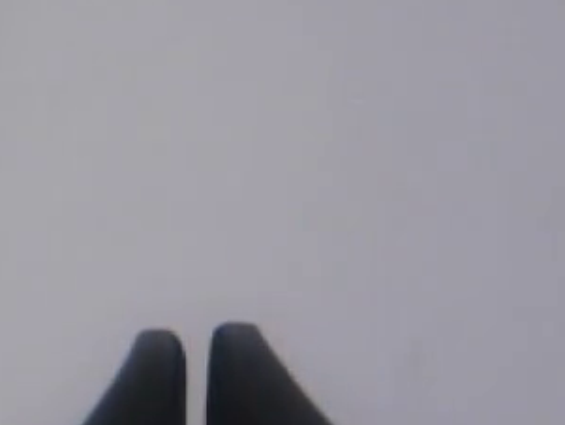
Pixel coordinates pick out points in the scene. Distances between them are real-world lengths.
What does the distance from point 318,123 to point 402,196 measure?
0.047m

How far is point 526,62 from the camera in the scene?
38.4 cm

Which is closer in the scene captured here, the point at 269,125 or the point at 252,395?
the point at 252,395

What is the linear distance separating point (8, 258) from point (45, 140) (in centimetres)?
5.5

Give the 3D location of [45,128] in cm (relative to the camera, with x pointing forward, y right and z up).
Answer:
(40.0, -10.4, 3.7)

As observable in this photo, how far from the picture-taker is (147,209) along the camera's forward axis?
38.2cm

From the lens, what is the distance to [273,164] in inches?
15.00

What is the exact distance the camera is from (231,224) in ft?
1.230

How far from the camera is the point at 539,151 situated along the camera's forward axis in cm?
37.0

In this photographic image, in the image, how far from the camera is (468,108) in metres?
0.380

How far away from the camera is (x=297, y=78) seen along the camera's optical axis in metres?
0.393

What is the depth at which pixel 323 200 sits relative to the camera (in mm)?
373

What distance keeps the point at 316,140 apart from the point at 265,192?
0.100 feet

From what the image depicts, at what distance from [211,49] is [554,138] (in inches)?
5.75

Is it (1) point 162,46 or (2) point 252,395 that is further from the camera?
(1) point 162,46

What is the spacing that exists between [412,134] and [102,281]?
0.139m

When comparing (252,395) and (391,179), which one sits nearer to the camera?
(252,395)

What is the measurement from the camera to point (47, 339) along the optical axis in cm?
36.9

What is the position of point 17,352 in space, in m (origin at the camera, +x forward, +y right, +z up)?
(0.368, -0.107, -0.057)

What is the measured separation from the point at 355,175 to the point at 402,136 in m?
0.025

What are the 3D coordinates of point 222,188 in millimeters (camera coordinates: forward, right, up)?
(380, -25, 10)
